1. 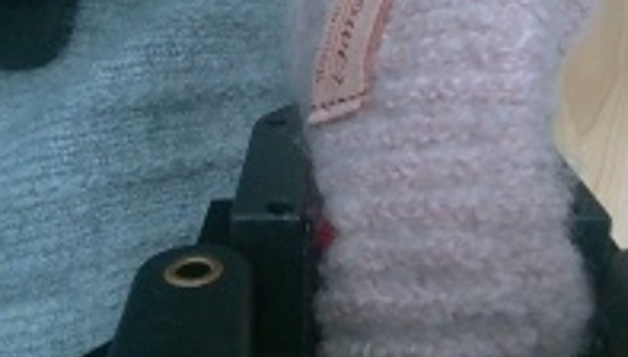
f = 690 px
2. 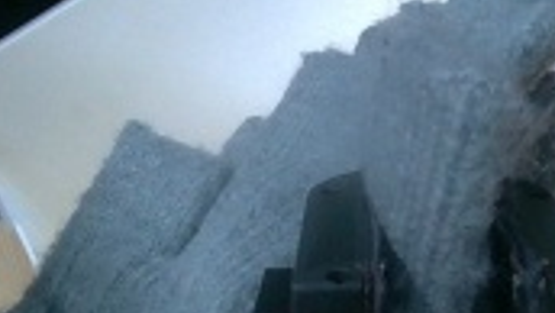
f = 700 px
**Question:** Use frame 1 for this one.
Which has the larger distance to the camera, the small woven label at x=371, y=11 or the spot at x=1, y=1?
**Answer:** spot at x=1, y=1

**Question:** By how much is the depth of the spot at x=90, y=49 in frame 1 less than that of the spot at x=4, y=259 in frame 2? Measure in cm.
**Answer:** 33.9

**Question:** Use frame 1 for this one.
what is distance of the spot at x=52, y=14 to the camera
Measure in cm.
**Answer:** 13.0

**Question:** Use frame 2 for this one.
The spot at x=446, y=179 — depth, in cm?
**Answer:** 8.6

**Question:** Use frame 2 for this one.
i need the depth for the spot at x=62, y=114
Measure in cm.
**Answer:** 37.1

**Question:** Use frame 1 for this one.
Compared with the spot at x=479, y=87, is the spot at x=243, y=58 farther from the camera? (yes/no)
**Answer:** yes

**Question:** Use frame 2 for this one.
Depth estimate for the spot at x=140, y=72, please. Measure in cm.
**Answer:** 38.3

